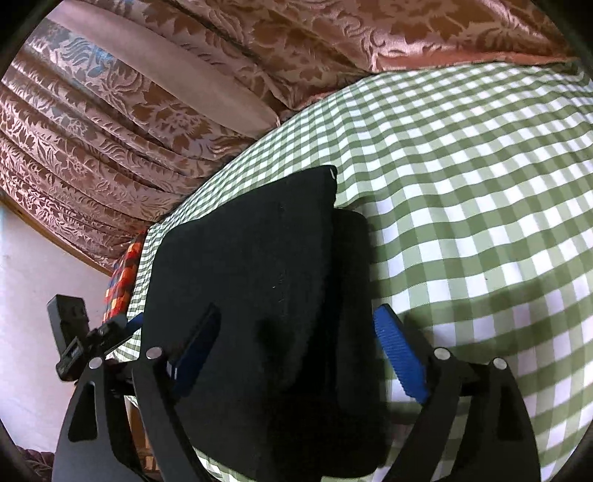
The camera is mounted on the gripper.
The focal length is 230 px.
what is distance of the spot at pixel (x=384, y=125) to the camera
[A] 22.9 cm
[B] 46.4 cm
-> A
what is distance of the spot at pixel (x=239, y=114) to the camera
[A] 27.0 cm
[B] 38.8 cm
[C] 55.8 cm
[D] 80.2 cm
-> B
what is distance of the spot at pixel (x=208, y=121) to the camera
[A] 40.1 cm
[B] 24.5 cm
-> A
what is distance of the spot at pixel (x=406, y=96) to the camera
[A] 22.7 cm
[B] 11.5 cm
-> A
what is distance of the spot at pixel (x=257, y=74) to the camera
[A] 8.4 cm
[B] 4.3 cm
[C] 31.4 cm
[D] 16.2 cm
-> C
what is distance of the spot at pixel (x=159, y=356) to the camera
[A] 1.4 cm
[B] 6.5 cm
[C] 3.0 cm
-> B
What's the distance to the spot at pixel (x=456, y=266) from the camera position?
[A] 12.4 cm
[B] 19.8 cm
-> A
